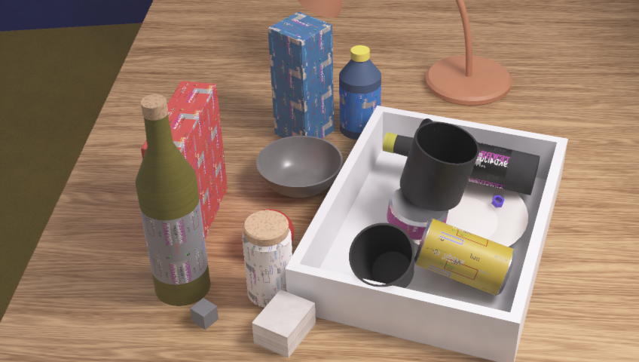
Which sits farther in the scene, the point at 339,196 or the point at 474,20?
the point at 474,20

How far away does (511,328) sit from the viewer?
3.659 feet

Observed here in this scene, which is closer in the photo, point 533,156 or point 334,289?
point 334,289

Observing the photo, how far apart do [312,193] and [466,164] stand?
253 millimetres

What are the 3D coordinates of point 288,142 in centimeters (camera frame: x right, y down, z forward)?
(-4.9, -6.1, 147.2)

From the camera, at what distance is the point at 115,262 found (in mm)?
1318

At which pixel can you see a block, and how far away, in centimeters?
(284, 323), 116.7 centimeters

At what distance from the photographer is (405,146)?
1.408 m

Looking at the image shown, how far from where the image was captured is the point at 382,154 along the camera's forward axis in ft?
4.928

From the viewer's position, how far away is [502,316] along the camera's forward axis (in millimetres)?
1115

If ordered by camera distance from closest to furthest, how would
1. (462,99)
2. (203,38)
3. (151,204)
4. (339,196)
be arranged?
(151,204), (339,196), (462,99), (203,38)

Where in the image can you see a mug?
[434,175]

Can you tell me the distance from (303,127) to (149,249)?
1.289ft

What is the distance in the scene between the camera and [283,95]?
1.493m

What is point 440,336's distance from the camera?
3.825 ft

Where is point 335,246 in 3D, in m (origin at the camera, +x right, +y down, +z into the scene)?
(0.023, 0.094, 1.329)

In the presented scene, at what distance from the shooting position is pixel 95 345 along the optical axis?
1196 millimetres

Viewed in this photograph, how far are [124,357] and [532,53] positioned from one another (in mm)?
980

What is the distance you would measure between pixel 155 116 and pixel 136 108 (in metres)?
0.564
